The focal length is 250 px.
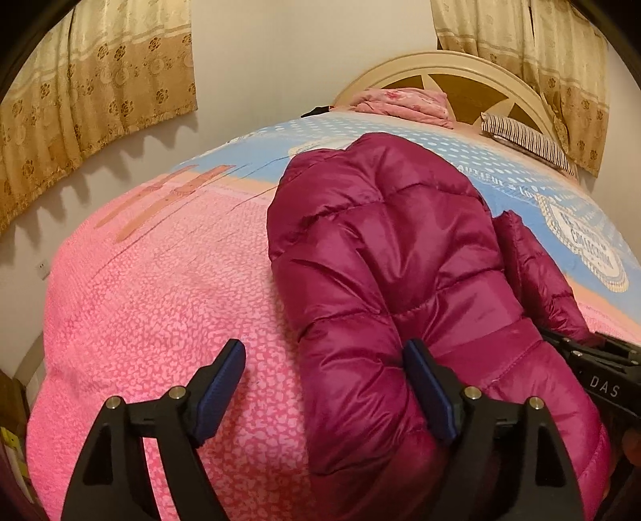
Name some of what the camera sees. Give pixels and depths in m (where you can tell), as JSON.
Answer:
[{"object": "striped pillow", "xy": [525, 138]}, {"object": "bed", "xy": [152, 305], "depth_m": 0.174}, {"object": "magenta puffer jacket", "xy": [385, 257], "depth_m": 0.120}, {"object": "folded pink cloth", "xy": [405, 102], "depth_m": 1.004}, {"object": "headboard", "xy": [453, 76]}]

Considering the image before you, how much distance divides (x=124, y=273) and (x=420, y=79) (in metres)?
1.83

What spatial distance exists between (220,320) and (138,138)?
4.372ft

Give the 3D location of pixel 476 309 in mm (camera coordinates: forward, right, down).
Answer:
(112, 82, 18)

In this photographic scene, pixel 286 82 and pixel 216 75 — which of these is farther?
pixel 286 82

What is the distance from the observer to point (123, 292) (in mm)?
187

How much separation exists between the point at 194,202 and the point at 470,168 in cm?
59.2

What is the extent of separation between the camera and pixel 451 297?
116 mm

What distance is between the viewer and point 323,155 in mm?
157

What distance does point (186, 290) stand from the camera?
0.616 ft

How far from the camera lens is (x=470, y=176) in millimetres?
430

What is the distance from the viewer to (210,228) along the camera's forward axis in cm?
26.8

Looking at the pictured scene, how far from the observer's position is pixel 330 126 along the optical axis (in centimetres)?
75.3

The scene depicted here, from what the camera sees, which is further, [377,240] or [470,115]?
[470,115]

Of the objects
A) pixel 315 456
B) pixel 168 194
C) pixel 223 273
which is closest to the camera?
pixel 315 456

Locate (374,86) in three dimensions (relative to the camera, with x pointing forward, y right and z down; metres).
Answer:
(1.335, 0.367, -1.330)

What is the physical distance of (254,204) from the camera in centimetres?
31.0

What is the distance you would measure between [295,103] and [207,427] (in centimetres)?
222.5
